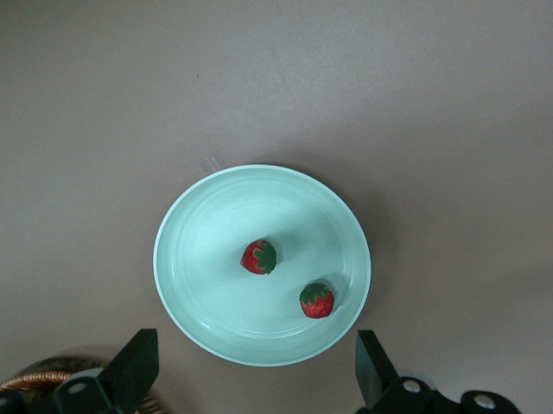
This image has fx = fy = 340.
Question: Please estimate how far the plate near (243, 315) lies ahead of the gripper tips along its pointing axis.
A) 0.08 m
B) 0.16 m
C) 0.04 m
Answer: B)

Question: From the tips of the fingers, how far forward along the approach axis is the strawberry near (315, 297)?
A) 0.24 m
B) 0.13 m
Answer: B)

Question: How big is the sideways gap from the hand to the strawberry near (315, 297), and which way?
A) right by 0.04 m
B) left by 0.04 m
Answer: A)

